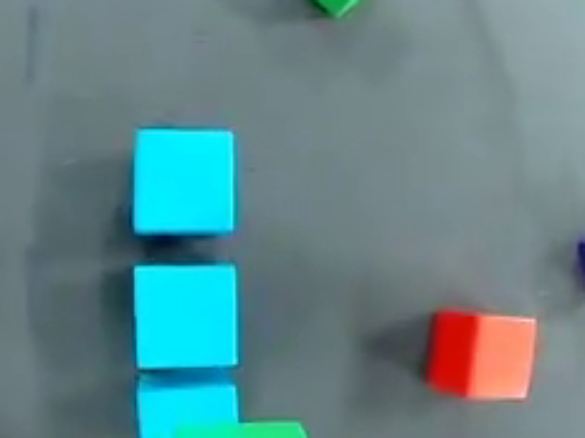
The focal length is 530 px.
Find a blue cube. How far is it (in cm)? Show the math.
Location: (186, 305)
Endpoints: (135, 316), (236, 316)
Span in the image = 236 − 135 = 101 px
Real span ≈ 3.0 cm
Distance = focal length × real span ÷ span in the image = 530 × 3.0 ÷ 101 = 15.7 cm
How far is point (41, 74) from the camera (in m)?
0.178
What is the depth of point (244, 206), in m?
0.188
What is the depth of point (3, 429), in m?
0.171
